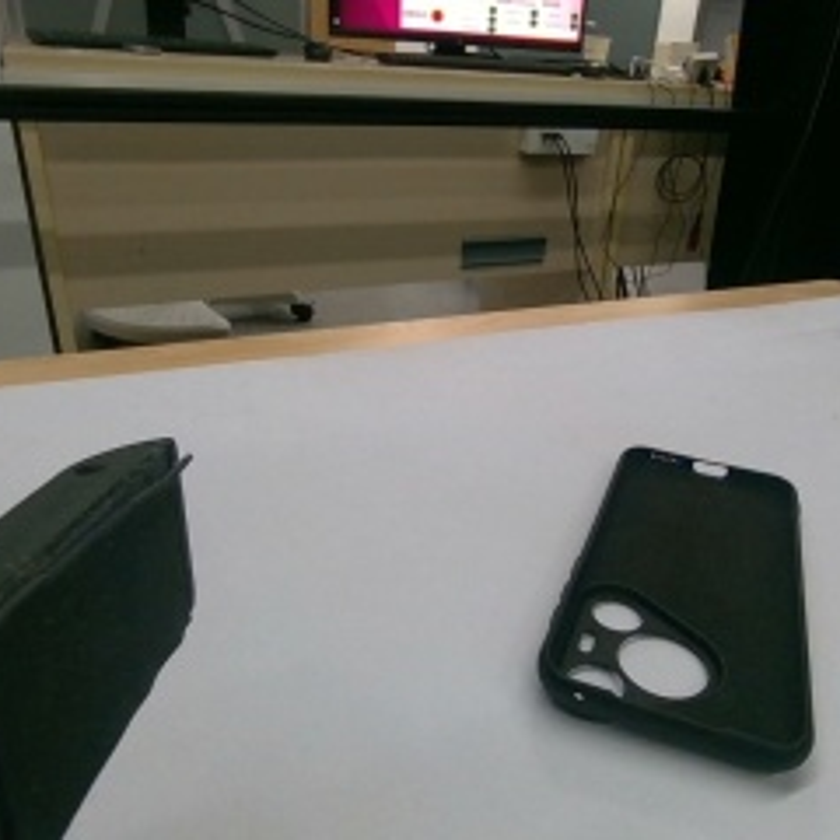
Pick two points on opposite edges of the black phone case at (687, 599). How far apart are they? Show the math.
Real span ~ 8.0 cm
Edge pixels: (574, 565), (802, 634)
Span in pixels = sqrt((802 - 574)**2 + (634 - 565)**2) = 238 px
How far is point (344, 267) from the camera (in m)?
1.547
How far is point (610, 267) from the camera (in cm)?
183.2
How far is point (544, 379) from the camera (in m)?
0.449
